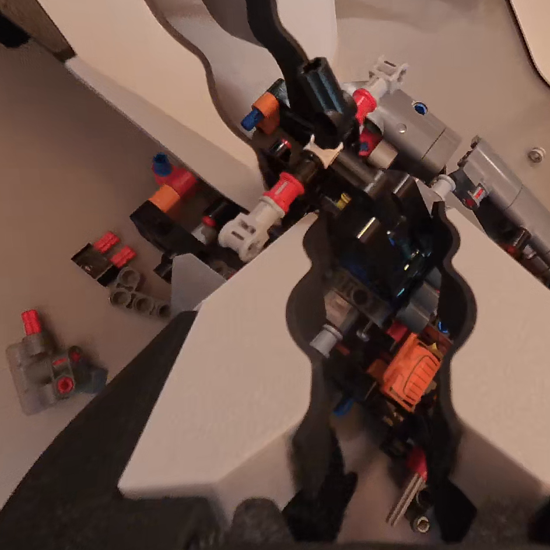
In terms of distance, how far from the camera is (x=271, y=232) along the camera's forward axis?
0.13 m

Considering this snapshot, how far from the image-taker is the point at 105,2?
107 mm

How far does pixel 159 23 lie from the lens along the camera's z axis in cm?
11.2

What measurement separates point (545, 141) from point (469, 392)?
7.74 inches

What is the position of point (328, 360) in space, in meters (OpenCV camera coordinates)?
(0.018, 0.027, 0.149)

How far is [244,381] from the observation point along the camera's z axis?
0.08m

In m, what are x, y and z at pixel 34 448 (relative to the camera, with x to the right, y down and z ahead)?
(-0.076, 0.058, 0.182)

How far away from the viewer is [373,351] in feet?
0.49

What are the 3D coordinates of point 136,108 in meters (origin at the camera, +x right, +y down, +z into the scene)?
(-0.030, -0.039, 0.117)

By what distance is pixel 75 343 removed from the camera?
0.19 meters

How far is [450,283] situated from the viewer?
98mm

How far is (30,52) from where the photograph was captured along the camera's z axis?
0.21 meters

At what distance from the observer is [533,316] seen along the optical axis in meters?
0.08
